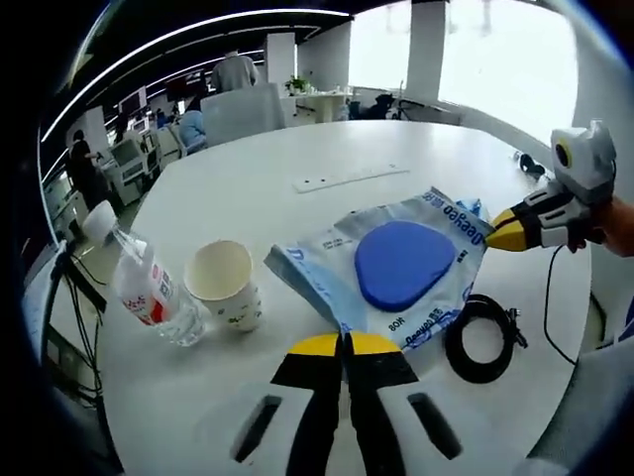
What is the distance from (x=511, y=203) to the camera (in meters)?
0.42

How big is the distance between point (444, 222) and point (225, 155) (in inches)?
27.77

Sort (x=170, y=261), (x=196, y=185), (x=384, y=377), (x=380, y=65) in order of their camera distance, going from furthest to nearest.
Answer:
1. (x=380, y=65)
2. (x=196, y=185)
3. (x=170, y=261)
4. (x=384, y=377)

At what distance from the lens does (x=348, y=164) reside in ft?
1.66

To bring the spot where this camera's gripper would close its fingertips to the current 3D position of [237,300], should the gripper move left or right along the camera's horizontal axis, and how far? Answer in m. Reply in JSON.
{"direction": "left", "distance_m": 0.079}

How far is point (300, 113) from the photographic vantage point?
440.9 centimetres

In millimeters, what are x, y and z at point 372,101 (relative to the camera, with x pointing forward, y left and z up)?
(2214, -463, 1828)

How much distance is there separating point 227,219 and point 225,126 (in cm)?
86.2

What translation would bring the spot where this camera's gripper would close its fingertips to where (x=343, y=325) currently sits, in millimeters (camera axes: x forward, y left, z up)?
(2, -7, -1)

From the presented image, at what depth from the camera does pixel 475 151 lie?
0.74 m

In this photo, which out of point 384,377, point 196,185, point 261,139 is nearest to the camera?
point 384,377

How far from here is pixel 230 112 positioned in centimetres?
83.9

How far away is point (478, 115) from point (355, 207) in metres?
2.44

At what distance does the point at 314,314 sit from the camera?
221 mm

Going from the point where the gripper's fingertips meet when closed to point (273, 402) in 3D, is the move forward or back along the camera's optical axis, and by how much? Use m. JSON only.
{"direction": "back", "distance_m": 0.070}

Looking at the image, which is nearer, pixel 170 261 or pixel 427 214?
pixel 427 214

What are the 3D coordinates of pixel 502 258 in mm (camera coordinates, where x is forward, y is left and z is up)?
(280, -287, -24)

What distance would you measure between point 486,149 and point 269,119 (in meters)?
1.19

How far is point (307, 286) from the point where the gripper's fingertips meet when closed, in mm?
32

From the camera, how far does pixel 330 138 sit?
682 millimetres

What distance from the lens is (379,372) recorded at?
71 millimetres

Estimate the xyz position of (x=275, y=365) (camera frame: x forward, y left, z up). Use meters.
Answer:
(0.178, 0.061, -0.121)

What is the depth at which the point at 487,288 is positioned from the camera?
0.24m

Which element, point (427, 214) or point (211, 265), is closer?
point (211, 265)

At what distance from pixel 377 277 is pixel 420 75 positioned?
3.16 meters

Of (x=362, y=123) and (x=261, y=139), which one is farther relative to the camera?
(x=362, y=123)

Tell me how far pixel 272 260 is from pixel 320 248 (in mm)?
40
